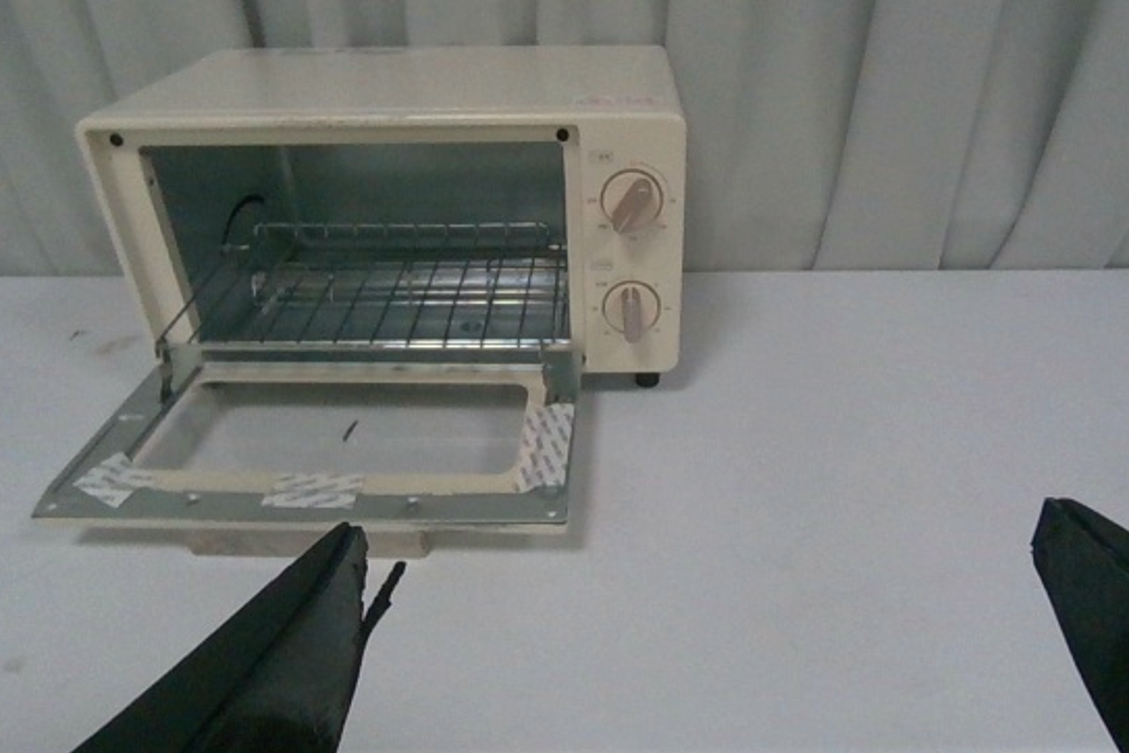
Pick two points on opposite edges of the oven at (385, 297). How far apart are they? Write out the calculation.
Real size: about 34.2 cm
Opposite edges: (134, 295), (678, 301)
Apparent size = sqrt((678 - 134)^2 + (301 - 295)^2) = 544 px
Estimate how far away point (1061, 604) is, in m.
0.10
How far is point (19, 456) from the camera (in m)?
0.53
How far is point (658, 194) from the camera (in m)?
0.49
